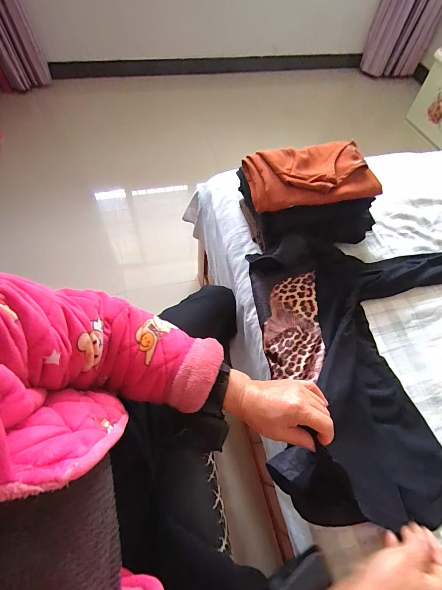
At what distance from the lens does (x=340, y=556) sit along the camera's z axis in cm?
41.1

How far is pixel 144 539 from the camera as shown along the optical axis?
405mm

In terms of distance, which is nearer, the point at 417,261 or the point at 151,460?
the point at 151,460

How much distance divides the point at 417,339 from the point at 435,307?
0.099 m

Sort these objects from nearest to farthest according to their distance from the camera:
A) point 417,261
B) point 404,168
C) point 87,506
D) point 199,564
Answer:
point 87,506 < point 199,564 < point 417,261 < point 404,168

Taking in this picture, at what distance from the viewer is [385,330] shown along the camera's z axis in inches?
22.61

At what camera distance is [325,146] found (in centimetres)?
65.3

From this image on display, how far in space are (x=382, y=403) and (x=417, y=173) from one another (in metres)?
0.720

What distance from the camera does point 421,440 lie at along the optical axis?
475 millimetres

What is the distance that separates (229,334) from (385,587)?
49.7 cm

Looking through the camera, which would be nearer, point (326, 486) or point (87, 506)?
point (87, 506)

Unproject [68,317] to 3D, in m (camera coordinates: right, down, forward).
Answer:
(-0.150, 0.022, 0.278)

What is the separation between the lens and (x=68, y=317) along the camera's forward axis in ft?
0.912

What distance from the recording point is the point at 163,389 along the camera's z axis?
34.8 cm

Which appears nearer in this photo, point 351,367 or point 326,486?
point 326,486

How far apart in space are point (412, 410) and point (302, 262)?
1.093 feet

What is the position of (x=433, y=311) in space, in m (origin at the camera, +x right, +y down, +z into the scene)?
(0.455, 0.034, 0.605)

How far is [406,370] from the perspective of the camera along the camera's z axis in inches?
20.94

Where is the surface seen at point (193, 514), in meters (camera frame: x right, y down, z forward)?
(-0.045, 0.355, 0.456)

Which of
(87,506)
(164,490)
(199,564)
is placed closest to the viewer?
(87,506)

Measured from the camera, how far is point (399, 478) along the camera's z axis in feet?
1.478

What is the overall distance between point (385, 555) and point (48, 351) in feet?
1.412
